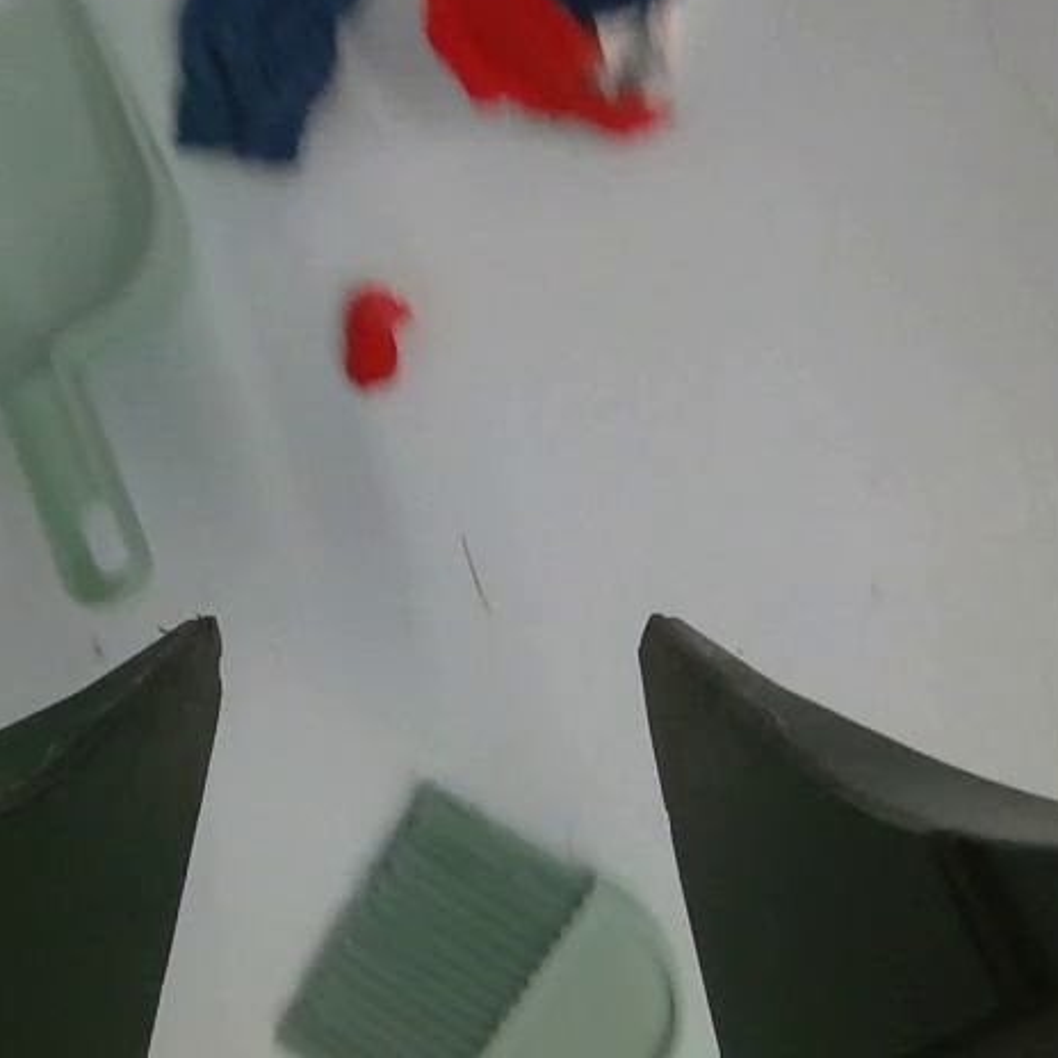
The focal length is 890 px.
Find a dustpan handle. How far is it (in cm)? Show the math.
Pixel: (85, 511)
Opposite edges: (34, 374), (118, 598)
Apparent size = √((118 − 34)² + (598 − 374)²) = 239 px
Real size ≈ 8.1 cm
Distance from the camera = focal length × real size ÷ apparent size = 890 × 8.1 ÷ 239 = 30.2 cm
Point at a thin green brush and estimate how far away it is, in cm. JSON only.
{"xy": [475, 945], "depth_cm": 30.4}
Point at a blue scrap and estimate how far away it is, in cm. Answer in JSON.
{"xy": [258, 21], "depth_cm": 26.8}
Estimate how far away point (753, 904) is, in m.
0.10
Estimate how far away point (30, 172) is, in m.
0.30
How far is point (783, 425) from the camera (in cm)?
26.7
